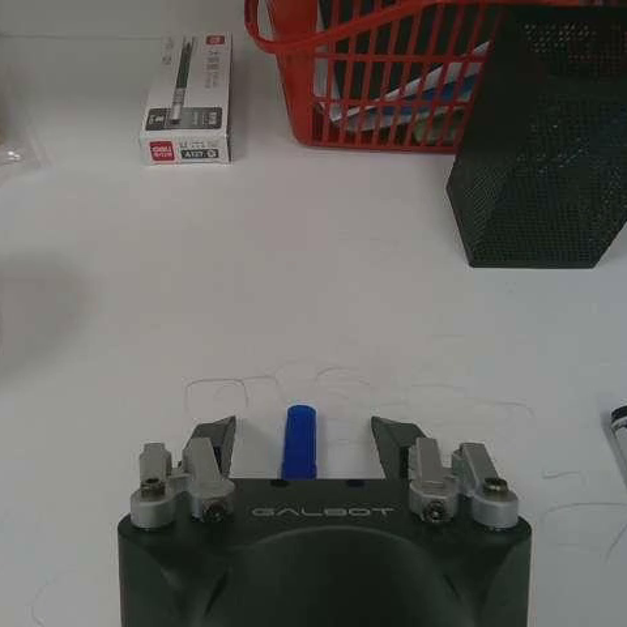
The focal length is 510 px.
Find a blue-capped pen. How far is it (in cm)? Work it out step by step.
Position in the image: (299, 443)
Endpoints: (284, 442), (316, 442)
Span in the image = 316 - 284 = 32 px
True span ≈ 1.3 cm
Distance from the camera = focal length · true span / span in the image = 510 · 1.3 / 32 = 20.7 cm
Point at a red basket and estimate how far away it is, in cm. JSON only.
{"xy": [391, 67], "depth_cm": 29.0}
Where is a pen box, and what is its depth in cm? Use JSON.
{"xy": [188, 98], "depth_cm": 34.8}
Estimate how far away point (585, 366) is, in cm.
24.7
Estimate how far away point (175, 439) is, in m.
0.224
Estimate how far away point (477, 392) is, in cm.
23.8
